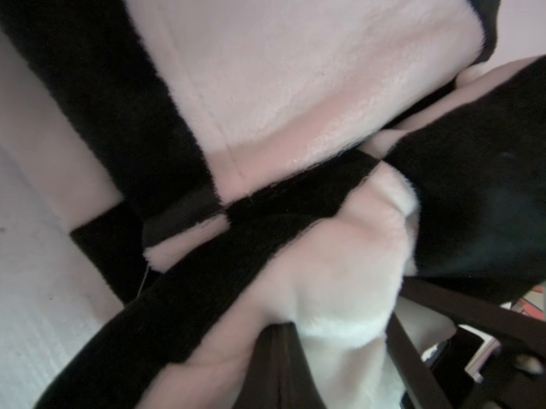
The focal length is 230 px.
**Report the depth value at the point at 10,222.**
8.4 centimetres

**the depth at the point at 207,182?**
9.8 centimetres

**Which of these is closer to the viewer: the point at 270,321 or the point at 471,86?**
the point at 270,321

